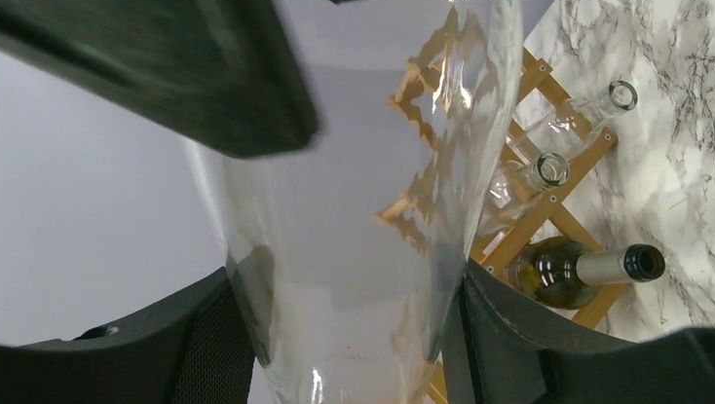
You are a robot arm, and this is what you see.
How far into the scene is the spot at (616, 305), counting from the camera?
441 mm.
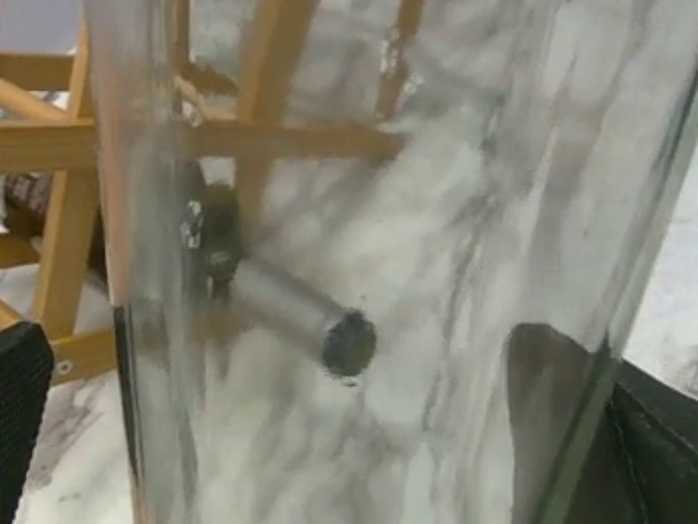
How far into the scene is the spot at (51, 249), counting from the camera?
378 mm.
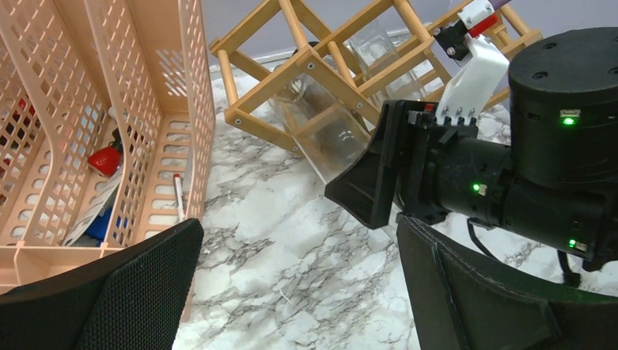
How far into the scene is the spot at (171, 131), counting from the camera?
550 mm.
